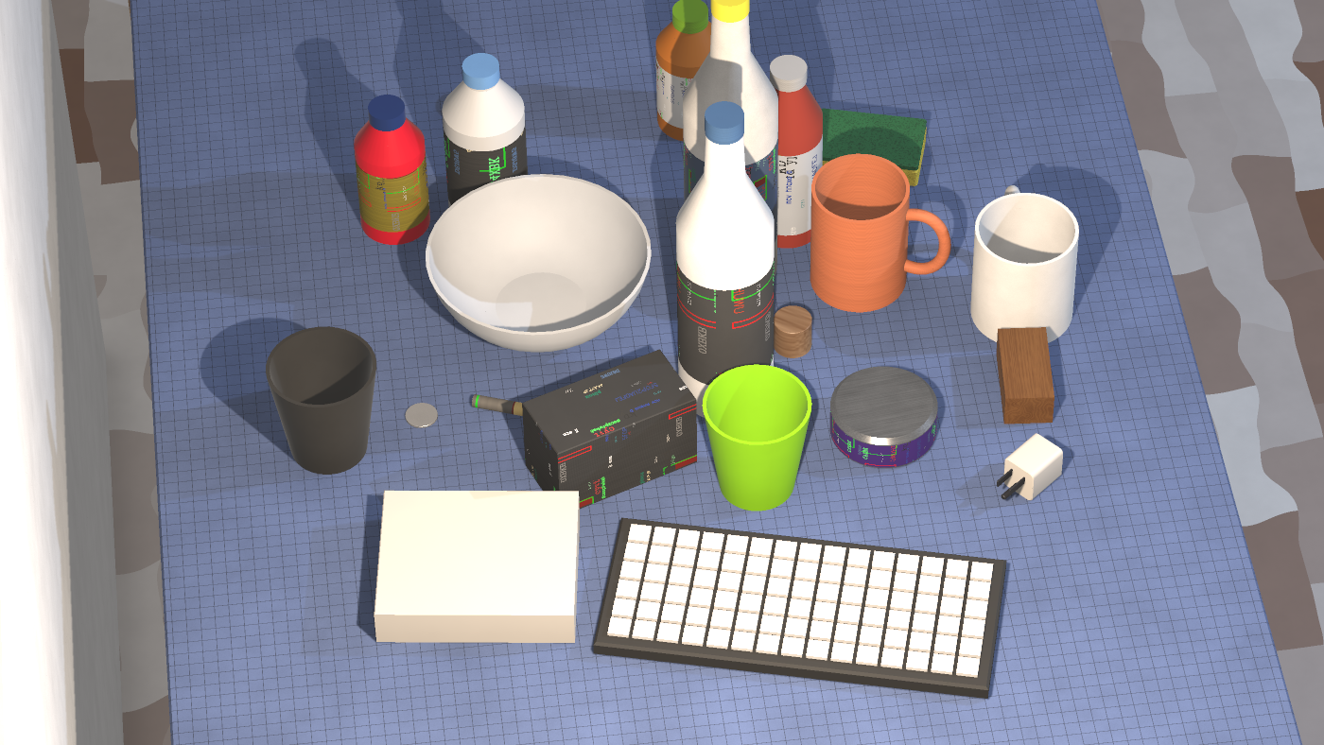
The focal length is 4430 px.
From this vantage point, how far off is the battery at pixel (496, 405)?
approximately 3.54 metres
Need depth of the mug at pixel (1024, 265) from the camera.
approximately 3.52 metres
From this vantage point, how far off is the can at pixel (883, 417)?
approximately 3.49 metres
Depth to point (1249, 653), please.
approximately 3.36 metres
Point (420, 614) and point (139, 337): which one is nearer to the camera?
point (420, 614)
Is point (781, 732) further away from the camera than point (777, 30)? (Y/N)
N
